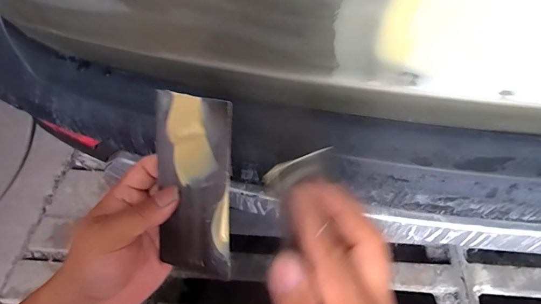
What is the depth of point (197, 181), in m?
0.262
